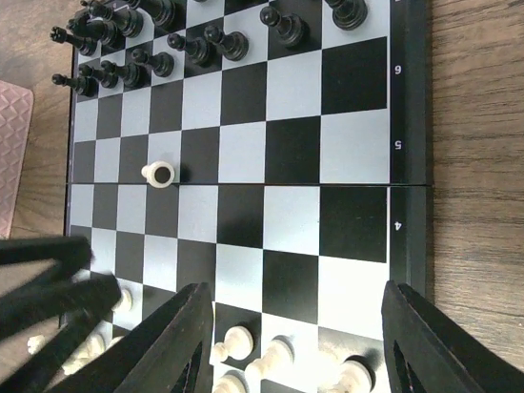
**With the gripper opened to 4cm, will the white pawn seen at [238, 343] fit between the fingers?**
Yep.

**What depth would a depth sensor at the camera report for the board?**
From the lens, the board is about 17.9cm away.

**For this image, determine the depth of the white pawn seen at [238, 343].**
The distance between the camera and the white pawn seen at [238, 343] comes out to 18.3cm.

